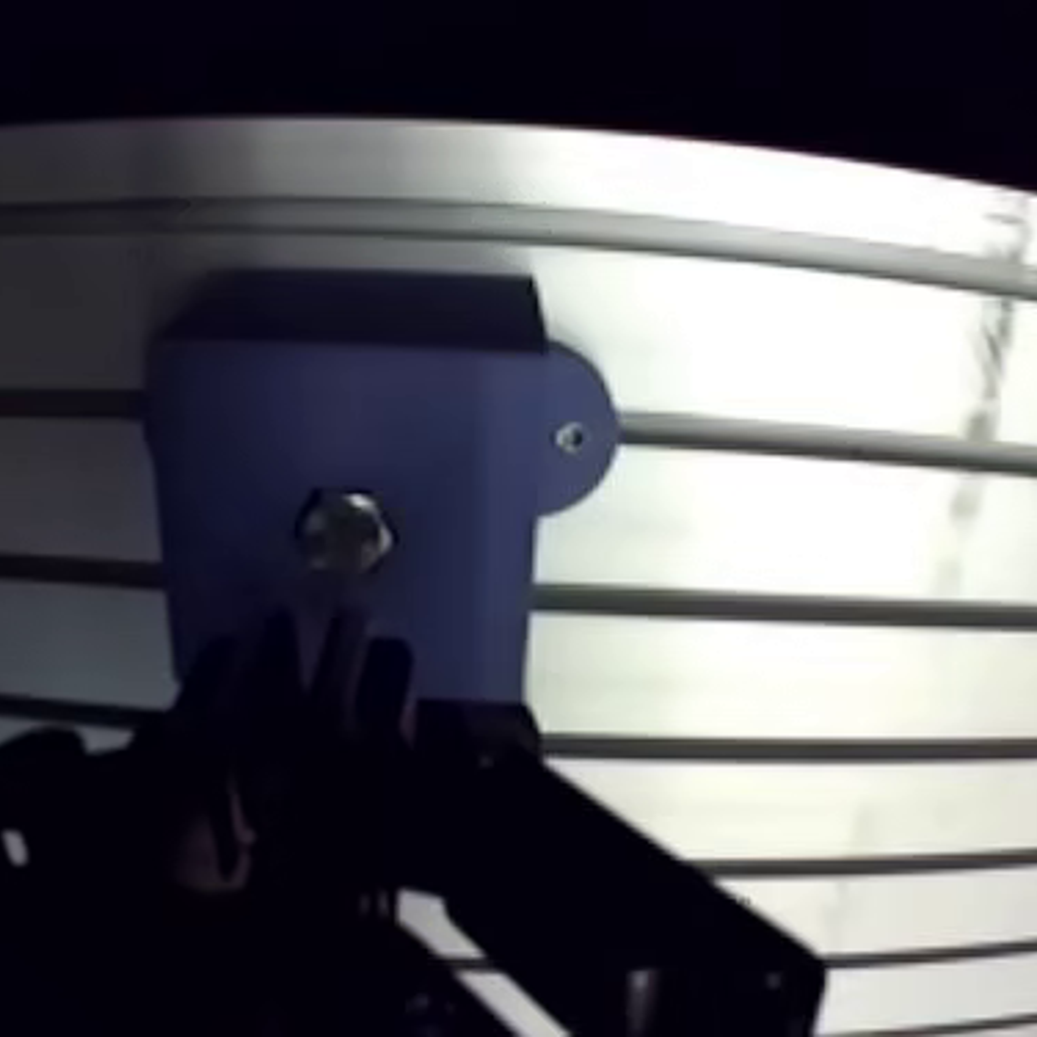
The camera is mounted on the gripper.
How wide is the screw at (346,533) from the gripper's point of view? I'd estimate 18 millimetres.
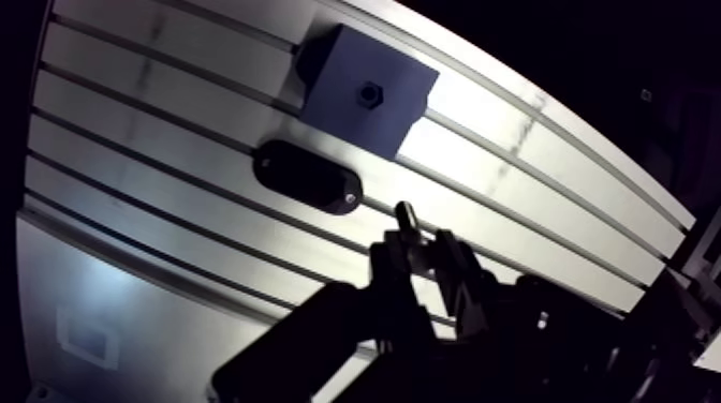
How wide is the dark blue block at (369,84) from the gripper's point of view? I'd estimate 72 millimetres.
